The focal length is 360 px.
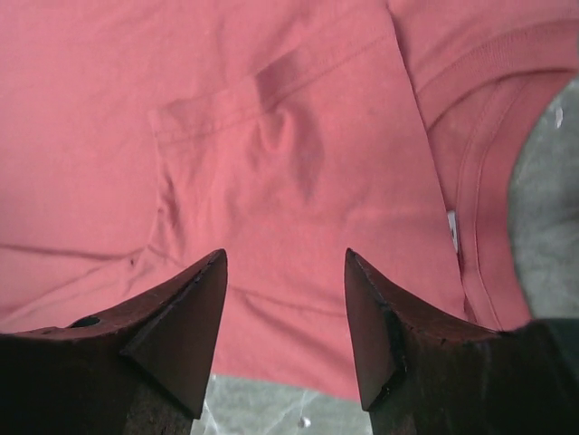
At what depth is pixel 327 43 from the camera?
199 mm

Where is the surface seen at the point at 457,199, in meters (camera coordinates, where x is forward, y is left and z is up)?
(0.202, -0.092, 0.009)

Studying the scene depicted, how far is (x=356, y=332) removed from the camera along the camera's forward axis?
0.12 meters

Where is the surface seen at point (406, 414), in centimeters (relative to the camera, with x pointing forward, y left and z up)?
(7.0, -2.2, -3.9)

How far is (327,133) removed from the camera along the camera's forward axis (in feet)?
0.70

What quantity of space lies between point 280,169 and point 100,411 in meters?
0.18

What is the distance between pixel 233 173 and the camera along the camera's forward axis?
0.24 meters

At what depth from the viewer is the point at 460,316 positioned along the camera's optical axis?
0.22m

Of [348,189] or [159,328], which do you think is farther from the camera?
[348,189]

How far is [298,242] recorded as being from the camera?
23.9 centimetres

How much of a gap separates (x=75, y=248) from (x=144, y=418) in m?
0.28

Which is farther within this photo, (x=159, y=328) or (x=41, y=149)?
(x=41, y=149)

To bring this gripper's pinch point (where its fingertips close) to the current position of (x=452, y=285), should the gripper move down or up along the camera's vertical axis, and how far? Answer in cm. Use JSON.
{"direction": "down", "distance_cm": 2.4}

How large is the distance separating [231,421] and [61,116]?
0.28 meters

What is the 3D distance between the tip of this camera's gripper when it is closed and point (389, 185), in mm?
94

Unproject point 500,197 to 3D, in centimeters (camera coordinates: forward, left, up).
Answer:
(19.5, -11.2, 1.0)

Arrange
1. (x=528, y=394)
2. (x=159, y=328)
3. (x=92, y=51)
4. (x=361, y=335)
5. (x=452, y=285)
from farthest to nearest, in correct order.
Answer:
(x=92, y=51) > (x=452, y=285) > (x=361, y=335) > (x=159, y=328) > (x=528, y=394)

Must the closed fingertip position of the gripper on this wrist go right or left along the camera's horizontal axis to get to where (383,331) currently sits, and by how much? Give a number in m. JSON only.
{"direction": "right", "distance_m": 0.025}

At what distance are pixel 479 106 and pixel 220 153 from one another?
15.8 centimetres

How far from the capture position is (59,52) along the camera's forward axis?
0.26 metres

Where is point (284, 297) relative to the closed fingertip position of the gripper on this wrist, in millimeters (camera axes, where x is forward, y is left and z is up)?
(104, 3, -40)

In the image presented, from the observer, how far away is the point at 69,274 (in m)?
0.31

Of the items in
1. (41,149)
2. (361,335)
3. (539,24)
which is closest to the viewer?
(361,335)

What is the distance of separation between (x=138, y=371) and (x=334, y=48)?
18.7cm

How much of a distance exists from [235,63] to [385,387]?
0.20m

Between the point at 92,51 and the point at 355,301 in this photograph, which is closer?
the point at 355,301

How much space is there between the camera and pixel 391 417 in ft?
0.26
